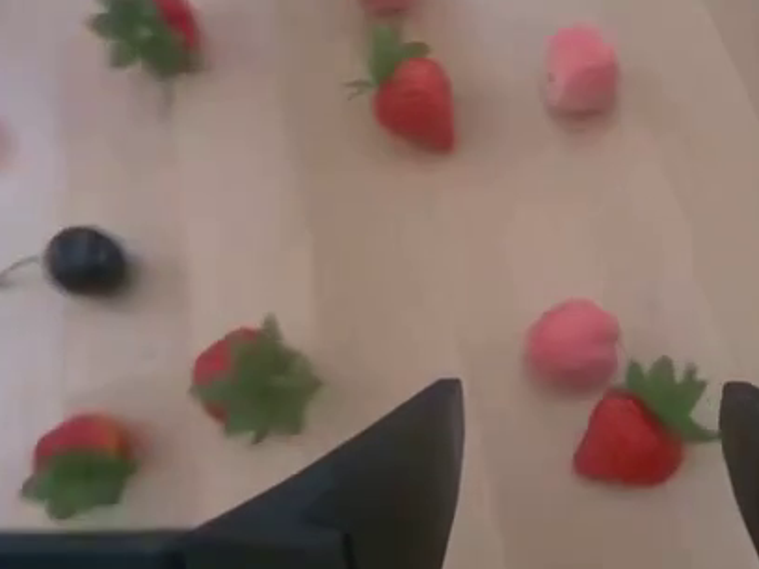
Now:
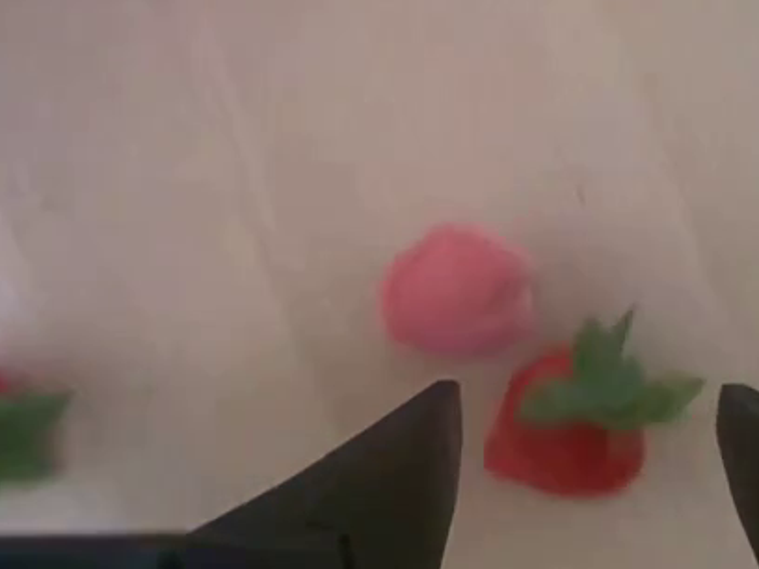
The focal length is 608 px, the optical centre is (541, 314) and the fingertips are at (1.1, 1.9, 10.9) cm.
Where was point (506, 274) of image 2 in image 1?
[608, 329]
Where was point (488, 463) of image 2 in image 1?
[574, 463]
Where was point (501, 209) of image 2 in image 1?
[603, 300]
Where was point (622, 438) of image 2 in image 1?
[668, 440]
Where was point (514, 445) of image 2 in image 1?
[596, 443]
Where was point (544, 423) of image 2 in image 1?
[614, 428]
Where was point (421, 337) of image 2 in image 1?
[552, 364]
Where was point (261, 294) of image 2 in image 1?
[449, 340]
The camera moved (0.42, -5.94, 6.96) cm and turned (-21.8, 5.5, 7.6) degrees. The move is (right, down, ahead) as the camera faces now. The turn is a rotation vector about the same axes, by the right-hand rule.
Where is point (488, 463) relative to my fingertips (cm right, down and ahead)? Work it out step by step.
In image 1: (574, 463)
Lens distortion: small
With the camera's turn undone = (574, 463) rotated by (21.8, -5.5, -7.6) degrees = (519, 227)
Parallax in y = 227 - 463 = -236 px
Pixels from centre = 227 - 314 = -87 px
Depth = (focal length · move down - pixels from centre · move ahead) / parallax = (608 · (-5.94) - (-87) · 6.96) / (-236) = (-3611.52 - (-605.52)) / (-236) = -3006 / (-236) = 12.7 cm
Right of the camera = (x - centre x) · depth / focal length = (488 - 541) · 12.7 / 608 = -1.1 cm
Down from the camera = (y - centre y) · depth / focal length = (463 - 314) · 12.7 / 608 = 3.1 cm
Offset = (right, down, depth) - fingertips = (-1.1, 3.1, 12.7) - (1.1, 1.9, 10.9) = (-2.2, 1.2, 1.8) cm
Is that point where the fingertips would close? no
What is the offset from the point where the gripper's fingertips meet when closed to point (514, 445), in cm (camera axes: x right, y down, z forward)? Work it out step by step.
In image 1: (596, 443)
Lens distortion: small
With the camera's turn undone = (596, 443) rotated by (21.8, -5.5, -7.6) degrees = (538, 205)
Parallax in y = 205 - 445 = -240 px
Pixels from centre = 205 - 314 = -109 px
Depth = (focal length · move down - pixels from centre · move ahead) / parallax = (608 · (-5.94) - (-109) · 6.96) / (-240) = (-3611.52 - (-758.64)) / (-240) = -2852.88 / (-240) = 11.9 cm
Right of the camera = (x - centre x) · depth / focal length = (514 - 541) · 11.9 / 608 = -0.5 cm
Down from the camera = (y - centre y) · depth / focal length = (445 - 314) · 11.9 / 608 = 2.6 cm
Offset = (right, down, depth) - fingertips = (-0.5, 2.6, 11.9) - (1.1, 1.9, 10.9) = (-1.6, 0.7, 1.0) cm
Is that point where the fingertips would close? maybe
